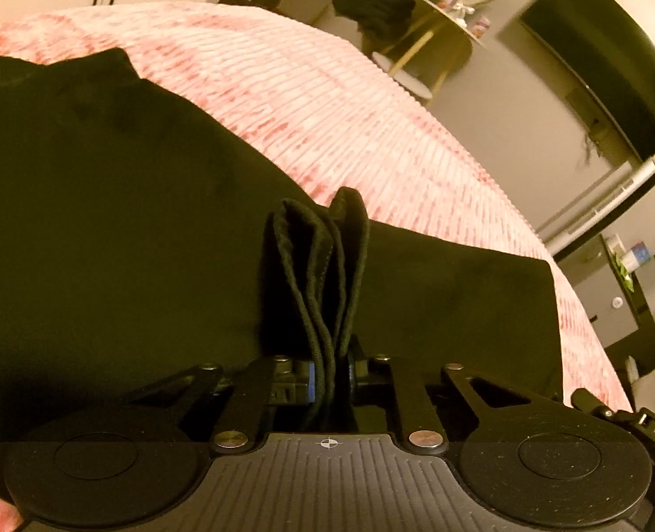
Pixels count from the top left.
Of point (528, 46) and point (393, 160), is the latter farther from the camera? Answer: no
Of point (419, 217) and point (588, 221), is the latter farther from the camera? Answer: yes
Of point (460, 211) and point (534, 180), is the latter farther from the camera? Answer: yes
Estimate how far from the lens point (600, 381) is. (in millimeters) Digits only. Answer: 424
